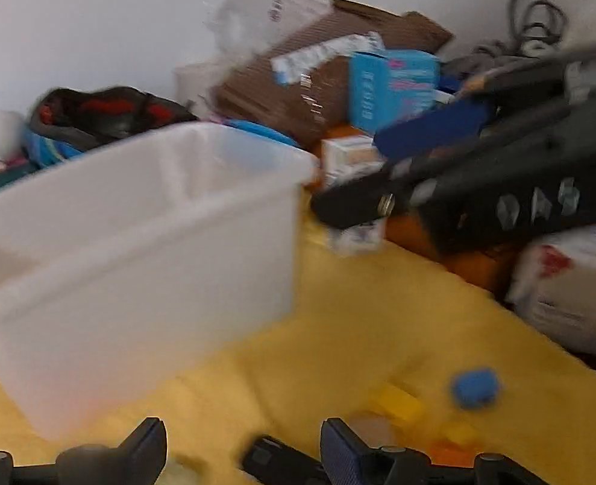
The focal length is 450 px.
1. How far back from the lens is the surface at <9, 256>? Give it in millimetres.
322 millimetres
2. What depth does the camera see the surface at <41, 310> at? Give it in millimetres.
217 millimetres
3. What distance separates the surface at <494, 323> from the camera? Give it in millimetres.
349 millimetres
